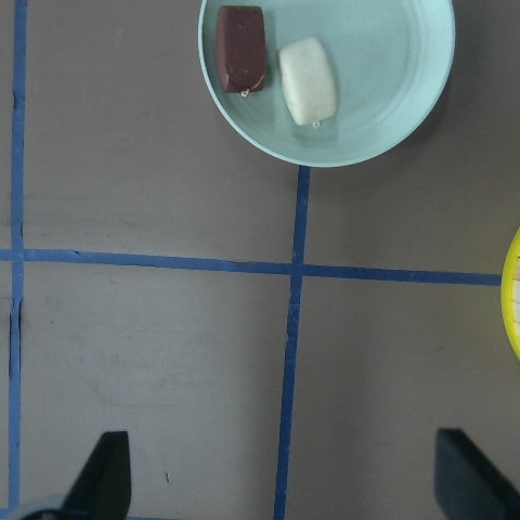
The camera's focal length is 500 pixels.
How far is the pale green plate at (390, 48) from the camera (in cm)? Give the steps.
Physical span: about 18.5 cm
Opposite edges: (207, 83), (444, 83)
Apparent span = 444 - 207 = 237 px
Distance from the camera = focal length * physical span / apparent span = 500 * 18.5 / 237 = 39.0 cm
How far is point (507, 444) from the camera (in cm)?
44.7
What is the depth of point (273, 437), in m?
0.447
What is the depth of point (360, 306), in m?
0.435
